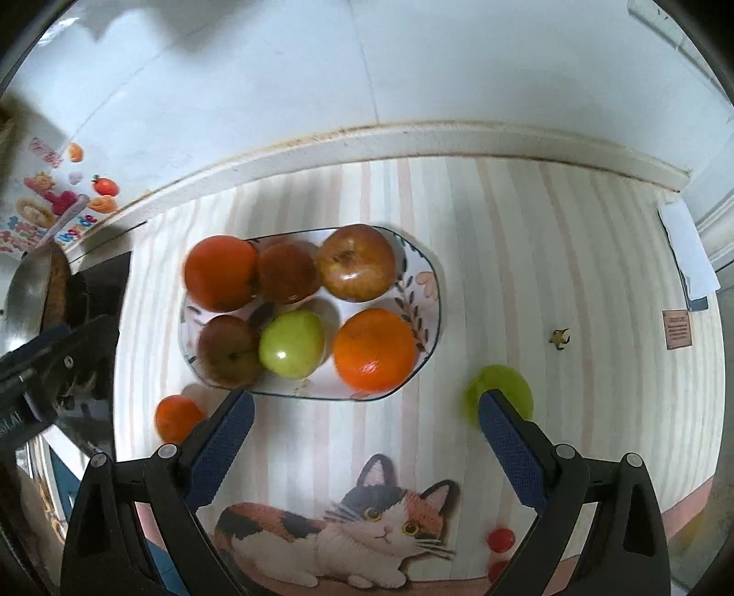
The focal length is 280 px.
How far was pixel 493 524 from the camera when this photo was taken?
0.625ft

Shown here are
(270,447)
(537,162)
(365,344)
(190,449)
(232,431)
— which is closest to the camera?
(190,449)

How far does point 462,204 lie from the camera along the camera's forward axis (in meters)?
0.277

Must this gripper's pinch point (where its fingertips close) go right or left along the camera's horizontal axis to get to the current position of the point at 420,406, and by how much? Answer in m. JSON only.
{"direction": "right", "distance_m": 0.049}

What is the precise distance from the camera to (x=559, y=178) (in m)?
0.262

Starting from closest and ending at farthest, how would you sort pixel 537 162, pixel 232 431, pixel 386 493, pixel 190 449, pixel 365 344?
pixel 190 449 < pixel 232 431 < pixel 365 344 < pixel 386 493 < pixel 537 162

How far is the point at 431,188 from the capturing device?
0.289 metres

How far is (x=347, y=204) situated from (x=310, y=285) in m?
0.117

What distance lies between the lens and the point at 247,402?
0.103 m

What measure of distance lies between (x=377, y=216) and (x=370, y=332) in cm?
14.8

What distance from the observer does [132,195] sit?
1.097ft

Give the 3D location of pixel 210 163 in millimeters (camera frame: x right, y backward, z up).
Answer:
(-212, -313, 203)

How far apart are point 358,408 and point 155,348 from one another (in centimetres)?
29.1

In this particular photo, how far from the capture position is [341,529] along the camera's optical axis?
21.6cm

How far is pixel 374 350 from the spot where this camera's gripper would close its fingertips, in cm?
6.8

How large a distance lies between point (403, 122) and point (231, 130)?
20.4cm

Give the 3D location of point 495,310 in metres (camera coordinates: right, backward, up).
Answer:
(0.122, -0.244, 0.000)

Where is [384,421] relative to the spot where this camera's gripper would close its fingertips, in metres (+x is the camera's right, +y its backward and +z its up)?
(0.018, -0.110, -0.062)

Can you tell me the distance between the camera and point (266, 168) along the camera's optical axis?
322 millimetres

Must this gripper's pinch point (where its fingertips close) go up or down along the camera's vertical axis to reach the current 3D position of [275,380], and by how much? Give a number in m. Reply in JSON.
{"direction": "down", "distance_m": 0.027}

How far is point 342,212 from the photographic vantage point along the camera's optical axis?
0.302 m

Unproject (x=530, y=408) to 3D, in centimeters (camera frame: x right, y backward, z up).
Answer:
(12.7, -18.1, -7.5)

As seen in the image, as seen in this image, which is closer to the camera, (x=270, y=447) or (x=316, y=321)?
(x=316, y=321)

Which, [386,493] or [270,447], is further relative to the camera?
[270,447]

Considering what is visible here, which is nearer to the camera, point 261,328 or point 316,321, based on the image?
point 316,321

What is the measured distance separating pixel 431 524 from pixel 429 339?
177mm

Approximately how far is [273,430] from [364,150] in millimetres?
327
